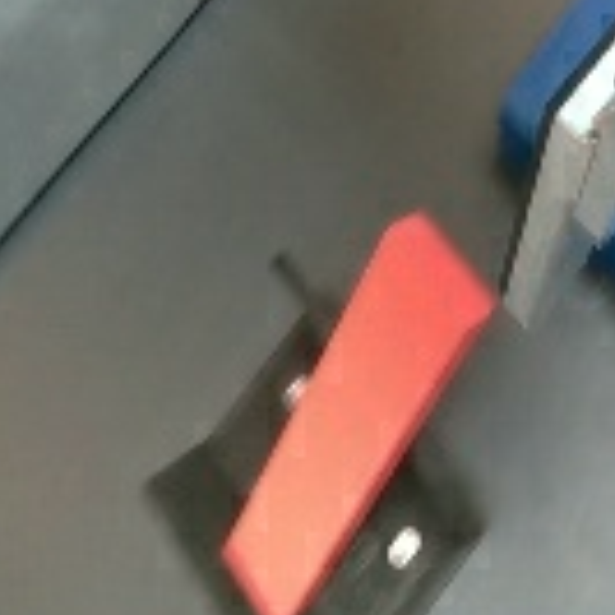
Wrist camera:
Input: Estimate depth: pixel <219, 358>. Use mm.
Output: 388
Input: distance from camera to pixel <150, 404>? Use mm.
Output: 392
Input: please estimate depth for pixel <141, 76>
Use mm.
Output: 425
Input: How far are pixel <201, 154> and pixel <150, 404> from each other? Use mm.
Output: 108
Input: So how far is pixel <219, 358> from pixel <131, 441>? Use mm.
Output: 57
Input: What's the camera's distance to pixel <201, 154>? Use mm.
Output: 410
